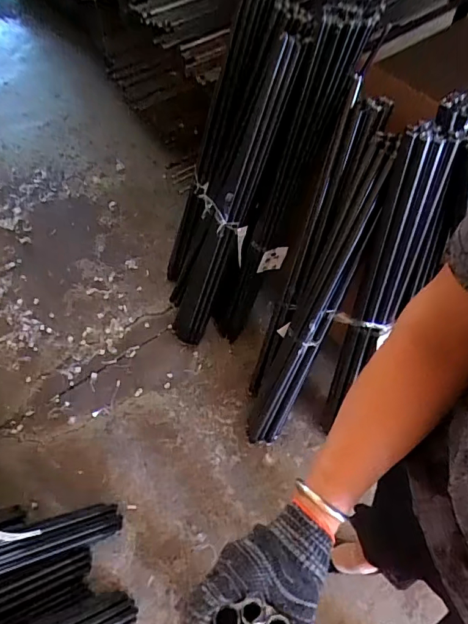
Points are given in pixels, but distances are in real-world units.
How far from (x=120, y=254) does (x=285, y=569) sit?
1.433 meters

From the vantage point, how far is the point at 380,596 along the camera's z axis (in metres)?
1.076

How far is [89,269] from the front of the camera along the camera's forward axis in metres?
1.603

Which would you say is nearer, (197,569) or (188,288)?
(197,569)

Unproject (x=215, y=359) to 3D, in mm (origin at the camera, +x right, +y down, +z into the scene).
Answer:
(-62, 160, 1461)

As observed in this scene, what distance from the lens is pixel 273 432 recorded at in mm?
1266

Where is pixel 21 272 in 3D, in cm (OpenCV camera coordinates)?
(-77.1, -14.5, 159.0)

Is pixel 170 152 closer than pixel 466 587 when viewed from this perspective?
No

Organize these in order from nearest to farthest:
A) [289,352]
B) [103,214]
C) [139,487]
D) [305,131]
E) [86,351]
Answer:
[305,131], [289,352], [139,487], [86,351], [103,214]

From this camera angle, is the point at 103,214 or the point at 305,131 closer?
the point at 305,131

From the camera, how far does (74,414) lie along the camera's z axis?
131.8 cm

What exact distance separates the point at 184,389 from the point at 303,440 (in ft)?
1.298

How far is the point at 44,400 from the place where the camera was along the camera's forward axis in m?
1.349

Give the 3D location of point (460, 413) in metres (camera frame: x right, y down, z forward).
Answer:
(0.194, 0.087, 0.375)

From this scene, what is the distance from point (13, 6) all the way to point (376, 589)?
2857mm

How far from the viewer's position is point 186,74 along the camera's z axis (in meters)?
1.482

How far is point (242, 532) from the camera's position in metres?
1.154

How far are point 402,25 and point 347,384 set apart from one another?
1200mm

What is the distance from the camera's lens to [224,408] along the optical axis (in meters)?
1.343

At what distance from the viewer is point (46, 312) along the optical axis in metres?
1.507

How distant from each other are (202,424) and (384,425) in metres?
0.977

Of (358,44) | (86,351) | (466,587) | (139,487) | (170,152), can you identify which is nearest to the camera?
(466,587)

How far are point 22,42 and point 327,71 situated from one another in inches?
77.56
